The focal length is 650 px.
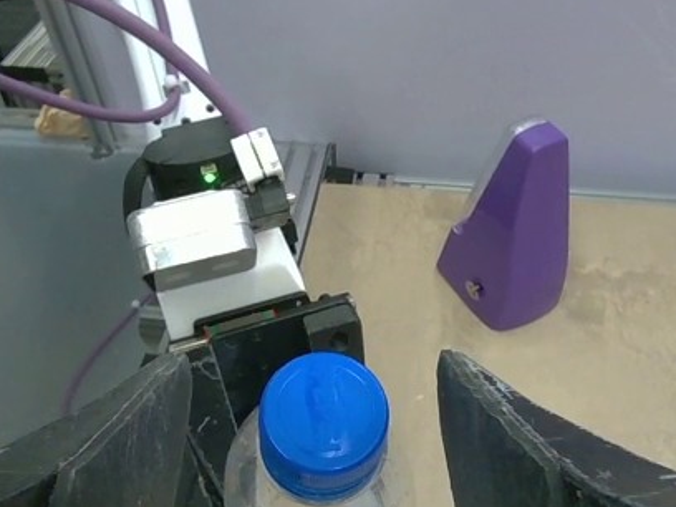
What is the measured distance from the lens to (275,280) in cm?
26.9

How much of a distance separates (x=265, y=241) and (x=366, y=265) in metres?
0.462

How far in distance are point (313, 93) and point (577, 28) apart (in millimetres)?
301

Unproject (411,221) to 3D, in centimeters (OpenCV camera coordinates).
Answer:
(8.5, -3.7, 76.3)

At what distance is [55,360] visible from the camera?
25.21 inches

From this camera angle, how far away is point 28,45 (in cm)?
117.9

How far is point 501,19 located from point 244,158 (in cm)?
54.6

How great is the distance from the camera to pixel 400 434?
0.576 m

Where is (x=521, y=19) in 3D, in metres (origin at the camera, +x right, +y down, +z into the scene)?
(0.191, -0.244, 0.697)

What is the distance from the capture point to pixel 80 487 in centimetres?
7.8

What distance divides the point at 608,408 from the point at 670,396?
0.059 metres

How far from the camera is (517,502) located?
0.087m

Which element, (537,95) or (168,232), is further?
(537,95)

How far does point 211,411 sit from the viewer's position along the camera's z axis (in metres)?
0.249

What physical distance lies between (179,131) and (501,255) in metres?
0.362

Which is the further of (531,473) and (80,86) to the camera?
(80,86)

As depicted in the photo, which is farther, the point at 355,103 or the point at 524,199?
the point at 355,103

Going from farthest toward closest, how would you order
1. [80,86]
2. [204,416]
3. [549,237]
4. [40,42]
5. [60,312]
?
[40,42] → [80,86] → [60,312] → [549,237] → [204,416]

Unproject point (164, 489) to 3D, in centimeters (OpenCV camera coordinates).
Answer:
(-3.3, 4.5, 12.0)

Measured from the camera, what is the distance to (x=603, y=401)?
59.0 cm

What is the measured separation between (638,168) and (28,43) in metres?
1.042

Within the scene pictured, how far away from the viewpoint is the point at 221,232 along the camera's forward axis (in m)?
0.226

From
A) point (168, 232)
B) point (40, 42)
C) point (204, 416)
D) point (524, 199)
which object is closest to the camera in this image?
point (168, 232)
